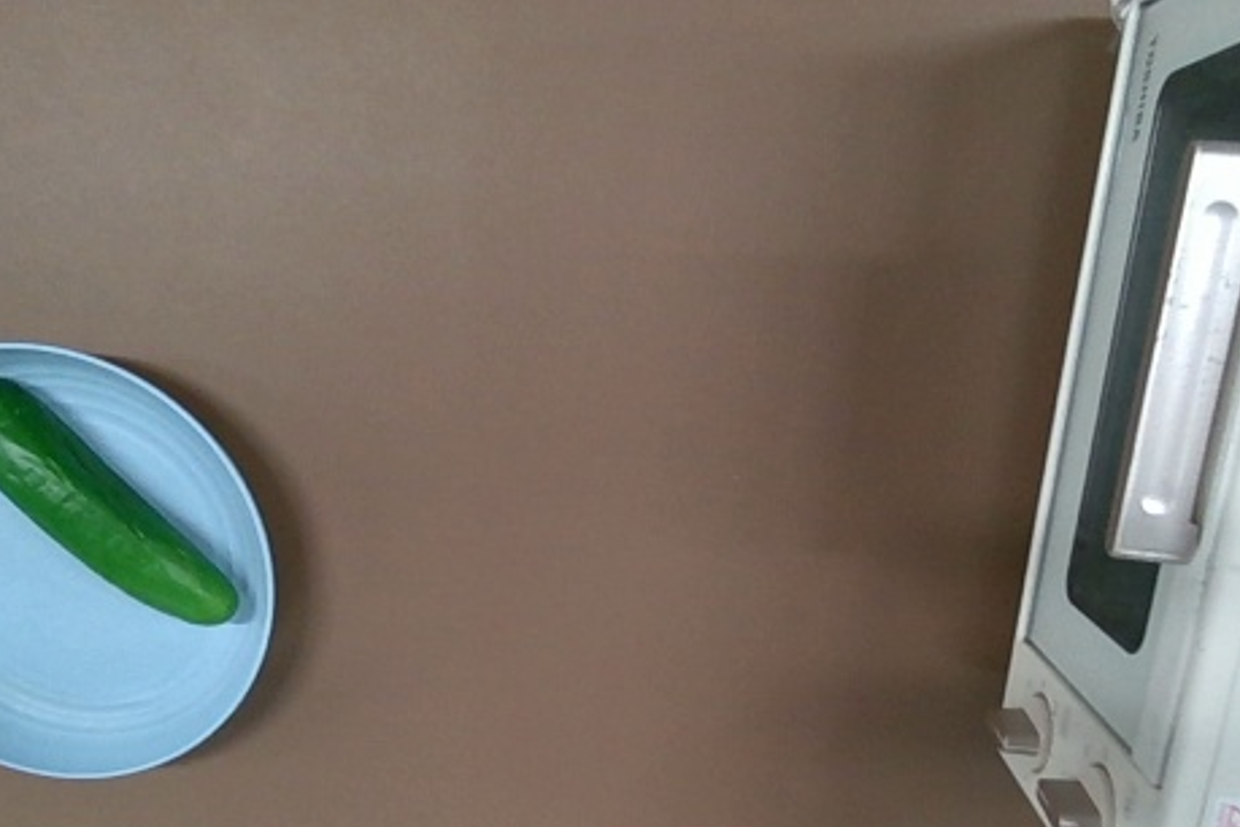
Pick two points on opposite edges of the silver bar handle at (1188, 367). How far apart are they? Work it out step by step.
True span ≈ 13.4 cm
Endpoints: (1145, 561), (1239, 144)
Apparent span = sqrt((1239 - 1145)^2 + (561 - 144)^2) = 427 px
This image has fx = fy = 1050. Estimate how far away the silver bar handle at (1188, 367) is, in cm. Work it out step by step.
Distance from the camera = focal length * true span / apparent span = 1050 * 13.4 / 427 = 33.0 cm
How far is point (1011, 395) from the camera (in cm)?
52.4
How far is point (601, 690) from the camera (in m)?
0.563
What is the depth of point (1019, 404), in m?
0.525
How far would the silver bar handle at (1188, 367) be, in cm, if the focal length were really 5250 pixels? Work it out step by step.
Distance from the camera = focal length * true span / apparent span = 5250 * 13.4 / 427 = 164.8 cm
